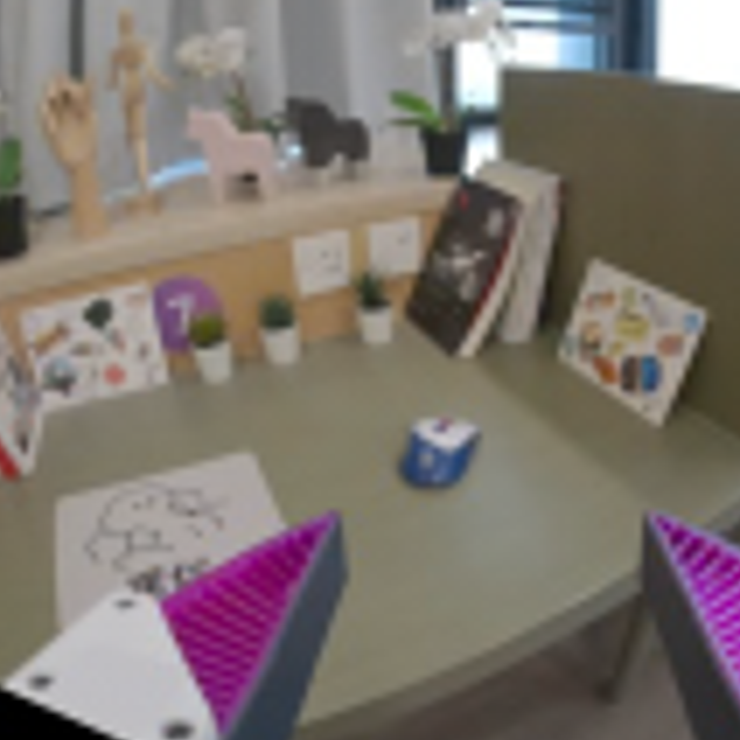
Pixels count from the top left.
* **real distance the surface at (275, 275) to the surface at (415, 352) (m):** 0.236
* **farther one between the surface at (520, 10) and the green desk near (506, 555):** surface at (520, 10)
